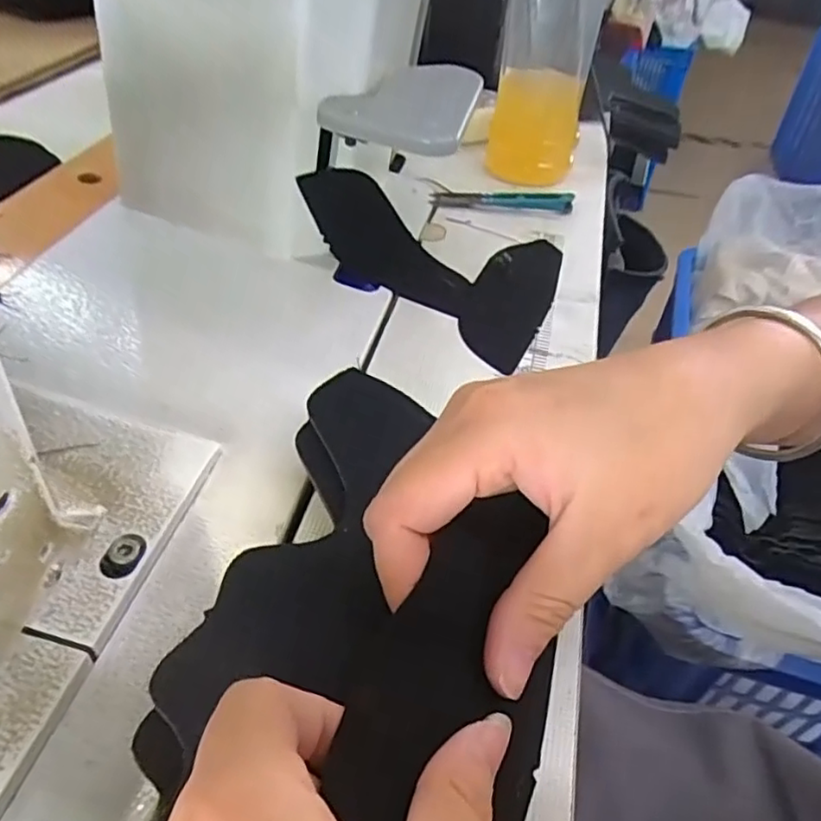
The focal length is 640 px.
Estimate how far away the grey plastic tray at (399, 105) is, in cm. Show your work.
Edges: (320, 103), (466, 127)
Physical size ≈ 7.9 cm
Size in the image = sqrt((466 - 320)^2 + (127 - 103)^2) = 148 px
Depth = focal length * physical size / size in the image = 640 * 7.9 / 148 = 34.2 cm
